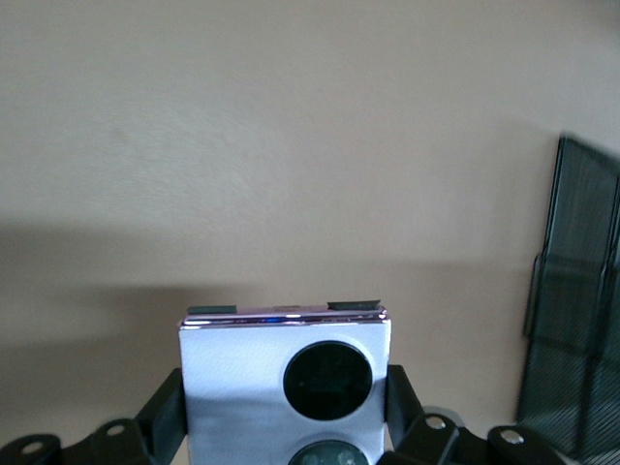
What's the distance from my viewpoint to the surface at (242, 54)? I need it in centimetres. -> About 23.8 cm.
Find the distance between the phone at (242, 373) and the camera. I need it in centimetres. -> About 13.6 cm.
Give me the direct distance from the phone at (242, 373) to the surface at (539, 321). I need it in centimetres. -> About 36.9 cm.
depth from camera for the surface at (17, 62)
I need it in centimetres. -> About 18.7 cm.
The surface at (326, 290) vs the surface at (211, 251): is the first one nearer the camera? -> No.
